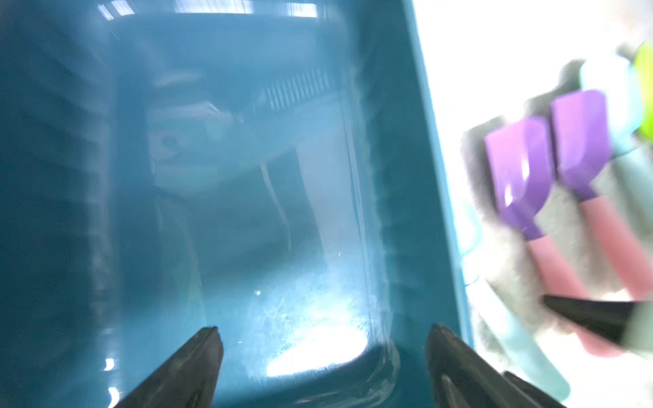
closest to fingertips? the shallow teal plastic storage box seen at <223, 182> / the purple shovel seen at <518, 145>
shallow teal plastic storage box
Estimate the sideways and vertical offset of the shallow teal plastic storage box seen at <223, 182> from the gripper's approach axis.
left: 79 mm / up: 22 mm
